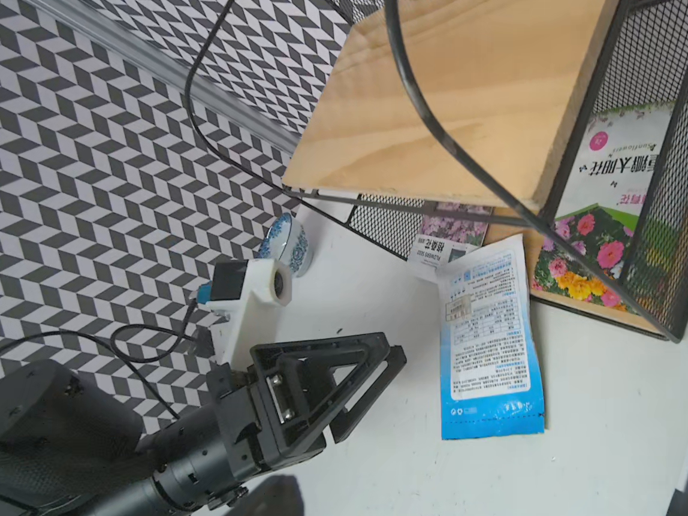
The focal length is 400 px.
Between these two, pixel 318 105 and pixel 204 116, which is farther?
pixel 204 116

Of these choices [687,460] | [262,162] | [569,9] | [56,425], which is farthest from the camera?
[262,162]

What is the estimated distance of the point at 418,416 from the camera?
35.8 centimetres

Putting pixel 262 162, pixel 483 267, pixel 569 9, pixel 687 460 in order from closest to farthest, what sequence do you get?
pixel 569 9 → pixel 687 460 → pixel 483 267 → pixel 262 162

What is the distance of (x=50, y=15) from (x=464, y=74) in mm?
820

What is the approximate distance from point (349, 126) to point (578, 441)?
24.4 centimetres

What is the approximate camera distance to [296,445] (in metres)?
0.256

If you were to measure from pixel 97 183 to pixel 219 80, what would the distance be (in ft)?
0.849

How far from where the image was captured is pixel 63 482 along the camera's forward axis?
0.915ft

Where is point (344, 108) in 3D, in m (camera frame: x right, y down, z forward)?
(0.003, -0.095, 0.281)

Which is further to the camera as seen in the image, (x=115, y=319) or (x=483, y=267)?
(x=115, y=319)

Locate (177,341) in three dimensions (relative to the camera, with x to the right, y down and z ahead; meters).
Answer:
(-0.273, 0.135, 0.804)

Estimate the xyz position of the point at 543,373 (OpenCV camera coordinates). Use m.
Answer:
(0.147, 0.081, 0.272)

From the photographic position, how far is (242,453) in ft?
0.870

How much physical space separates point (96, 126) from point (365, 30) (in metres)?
0.649

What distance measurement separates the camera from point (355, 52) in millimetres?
305

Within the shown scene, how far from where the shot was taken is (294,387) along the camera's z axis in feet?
0.905

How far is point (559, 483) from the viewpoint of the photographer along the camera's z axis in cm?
24.0

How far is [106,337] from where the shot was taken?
31.66 inches

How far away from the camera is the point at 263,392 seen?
27.0cm

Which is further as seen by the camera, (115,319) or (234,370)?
(115,319)

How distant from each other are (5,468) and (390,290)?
29.8 cm

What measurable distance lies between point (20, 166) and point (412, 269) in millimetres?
650
